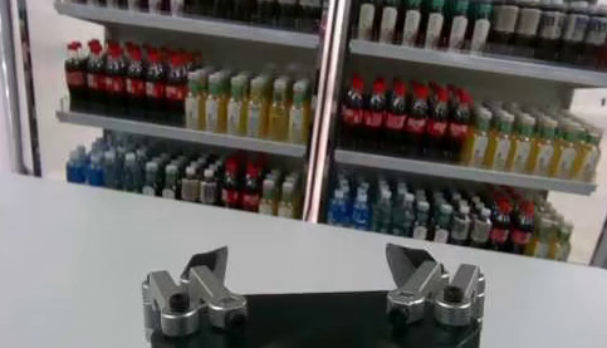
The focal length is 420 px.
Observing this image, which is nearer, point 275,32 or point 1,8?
point 275,32

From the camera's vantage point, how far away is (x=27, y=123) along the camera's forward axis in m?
2.23

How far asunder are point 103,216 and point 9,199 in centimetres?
13.8

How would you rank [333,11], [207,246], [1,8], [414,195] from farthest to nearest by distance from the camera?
[1,8] → [414,195] → [333,11] → [207,246]

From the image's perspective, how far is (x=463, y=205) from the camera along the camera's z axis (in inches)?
57.79

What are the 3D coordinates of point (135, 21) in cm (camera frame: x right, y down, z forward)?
(-55.7, -50.2, 141.0)

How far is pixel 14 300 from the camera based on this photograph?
1.240ft

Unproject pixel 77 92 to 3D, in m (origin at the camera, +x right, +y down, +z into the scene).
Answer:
(-0.794, -0.285, 1.487)

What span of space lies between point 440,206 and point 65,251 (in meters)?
1.24

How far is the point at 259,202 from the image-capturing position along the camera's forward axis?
1.51 meters

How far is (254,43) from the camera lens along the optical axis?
1.68m

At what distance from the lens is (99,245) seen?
0.49m

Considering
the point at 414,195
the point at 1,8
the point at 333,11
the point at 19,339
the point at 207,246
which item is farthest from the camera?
the point at 1,8

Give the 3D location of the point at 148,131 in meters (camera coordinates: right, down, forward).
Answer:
(-0.534, -0.146, 1.458)

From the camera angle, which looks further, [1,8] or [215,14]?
[1,8]

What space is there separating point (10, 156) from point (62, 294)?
228.7 cm

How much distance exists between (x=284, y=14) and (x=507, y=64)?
0.73m

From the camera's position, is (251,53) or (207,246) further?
(251,53)

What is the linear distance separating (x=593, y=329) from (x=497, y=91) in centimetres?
137.1

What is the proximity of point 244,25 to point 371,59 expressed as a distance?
51.1 cm

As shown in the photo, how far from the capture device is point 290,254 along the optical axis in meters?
0.52

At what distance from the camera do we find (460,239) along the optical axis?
1.43 meters

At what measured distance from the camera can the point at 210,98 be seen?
4.727 ft
